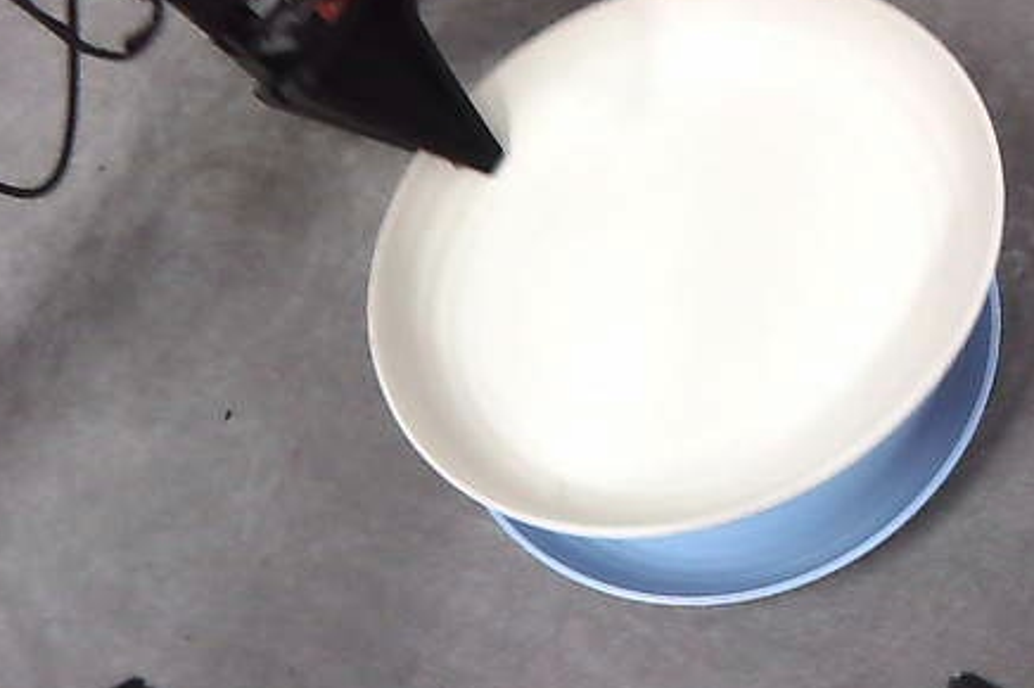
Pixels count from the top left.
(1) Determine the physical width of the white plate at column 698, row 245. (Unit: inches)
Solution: around 8.0 inches
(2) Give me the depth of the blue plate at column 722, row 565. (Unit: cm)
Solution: around 36.6 centimetres
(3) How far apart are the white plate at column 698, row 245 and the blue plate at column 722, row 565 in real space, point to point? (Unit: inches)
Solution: around 4.4 inches
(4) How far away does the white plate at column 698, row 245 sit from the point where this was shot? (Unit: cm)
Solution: around 37.0 centimetres
